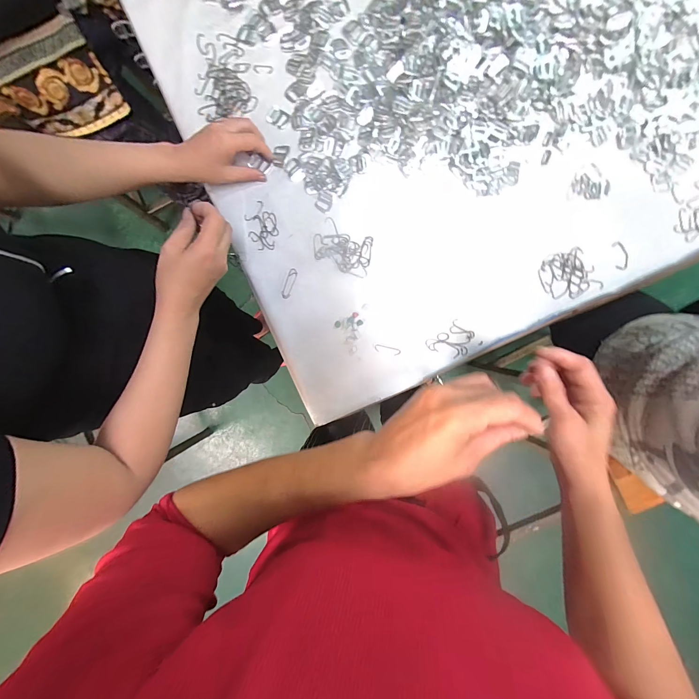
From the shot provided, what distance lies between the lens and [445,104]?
0.442m

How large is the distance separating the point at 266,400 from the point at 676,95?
1.320m

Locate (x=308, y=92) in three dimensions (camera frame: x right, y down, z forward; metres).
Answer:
(-0.063, -0.393, 0.472)

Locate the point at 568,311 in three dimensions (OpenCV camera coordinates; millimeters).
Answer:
(333, -58, 470)

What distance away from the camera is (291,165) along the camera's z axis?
1.569 ft

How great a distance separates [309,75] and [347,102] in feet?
0.238

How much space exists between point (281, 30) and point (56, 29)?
17.02 inches

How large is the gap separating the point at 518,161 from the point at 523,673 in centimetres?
56.8

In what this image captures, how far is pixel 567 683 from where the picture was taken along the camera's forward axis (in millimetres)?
159

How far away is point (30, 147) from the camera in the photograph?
333 mm

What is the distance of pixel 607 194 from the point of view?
458 mm

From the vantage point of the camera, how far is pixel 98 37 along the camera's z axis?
1.930 ft

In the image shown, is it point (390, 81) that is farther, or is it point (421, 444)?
point (390, 81)

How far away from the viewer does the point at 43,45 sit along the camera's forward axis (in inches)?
21.76

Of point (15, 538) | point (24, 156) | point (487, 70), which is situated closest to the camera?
point (15, 538)

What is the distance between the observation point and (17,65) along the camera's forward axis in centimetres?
55.2

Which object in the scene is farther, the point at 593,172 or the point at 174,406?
the point at 593,172

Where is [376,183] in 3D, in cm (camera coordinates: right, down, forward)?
(4.1, -25.6, 47.7)

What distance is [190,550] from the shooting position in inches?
9.03

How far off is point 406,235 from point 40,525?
0.504 metres

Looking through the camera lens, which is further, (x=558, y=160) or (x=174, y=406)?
(x=558, y=160)

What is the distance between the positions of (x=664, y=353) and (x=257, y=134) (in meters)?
0.662

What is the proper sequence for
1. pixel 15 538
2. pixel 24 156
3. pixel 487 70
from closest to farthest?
pixel 15 538, pixel 24 156, pixel 487 70
